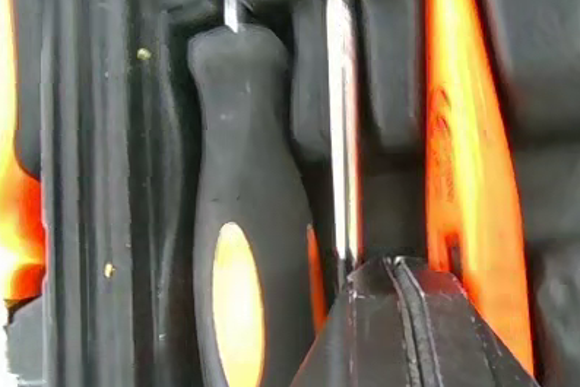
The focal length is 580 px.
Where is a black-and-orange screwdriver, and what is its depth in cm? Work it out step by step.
Position in the image: (256, 305)
Edge pixels: (197, 191), (301, 183)
Apparent span = √((301 - 197)² + (191 - 183)²) = 104 px
Real span ≈ 1.9 cm
Depth = focal length · real span / apparent span = 580 · 1.9 / 104 = 10.6 cm
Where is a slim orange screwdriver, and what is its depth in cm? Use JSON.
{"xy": [474, 213], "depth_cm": 9.3}
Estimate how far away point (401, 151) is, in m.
0.108
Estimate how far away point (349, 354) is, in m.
0.071
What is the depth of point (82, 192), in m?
0.112
